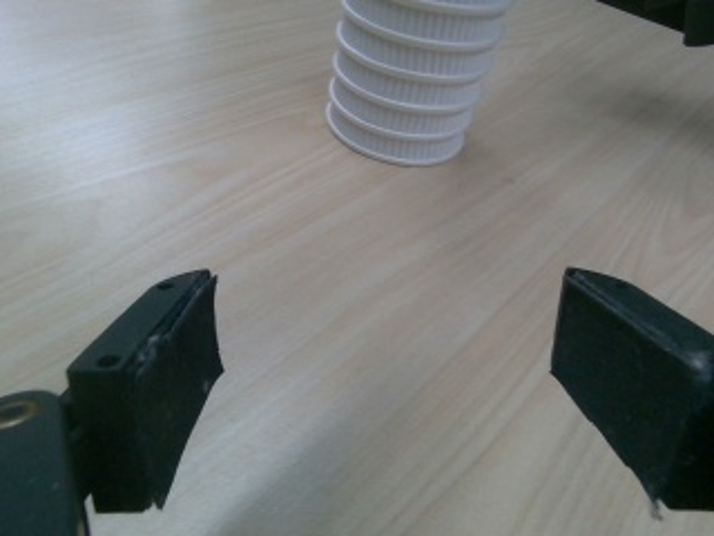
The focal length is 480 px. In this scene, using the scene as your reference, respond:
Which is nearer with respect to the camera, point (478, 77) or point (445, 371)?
point (445, 371)

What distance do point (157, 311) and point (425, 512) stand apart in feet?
0.32

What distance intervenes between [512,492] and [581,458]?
0.092ft

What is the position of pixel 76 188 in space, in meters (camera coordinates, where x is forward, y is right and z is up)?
(0.198, -0.118, 0.033)

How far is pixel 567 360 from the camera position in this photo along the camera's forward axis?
9.4cm

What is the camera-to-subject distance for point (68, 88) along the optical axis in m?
0.25

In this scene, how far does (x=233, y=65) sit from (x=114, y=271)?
17.8cm

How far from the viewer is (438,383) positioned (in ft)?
0.53

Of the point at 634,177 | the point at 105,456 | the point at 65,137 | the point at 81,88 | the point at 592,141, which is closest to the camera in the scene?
the point at 105,456

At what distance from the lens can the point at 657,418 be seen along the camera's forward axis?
0.07 m

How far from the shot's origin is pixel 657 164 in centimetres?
29.6

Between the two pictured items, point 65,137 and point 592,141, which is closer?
point 65,137

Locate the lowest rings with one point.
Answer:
(413, 85)

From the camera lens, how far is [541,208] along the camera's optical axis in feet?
0.80

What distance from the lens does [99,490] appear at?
6.6 centimetres

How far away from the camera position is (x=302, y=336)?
166mm

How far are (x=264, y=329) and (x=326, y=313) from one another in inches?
0.92

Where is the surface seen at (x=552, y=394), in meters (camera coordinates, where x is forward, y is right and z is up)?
(0.168, 0.067, -0.043)
